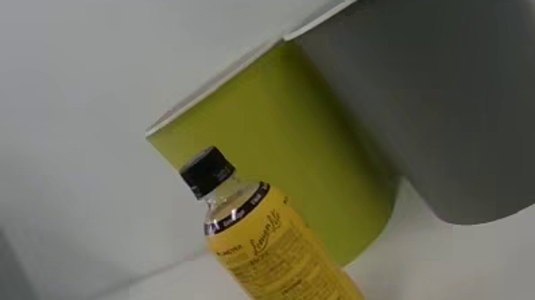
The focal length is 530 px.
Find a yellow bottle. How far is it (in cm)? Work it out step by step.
Location: (298, 289)
Opposite edges: (252, 299), (319, 245)
Apparent span = √((319 − 252)² + (299 − 245)²) = 86 px
True span ≈ 5.8 cm
Depth = focal length × true span ÷ apparent span = 530 × 5.8 ÷ 86 = 35.7 cm
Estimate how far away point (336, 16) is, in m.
0.39
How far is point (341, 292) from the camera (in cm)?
36.7
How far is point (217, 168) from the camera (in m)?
0.34
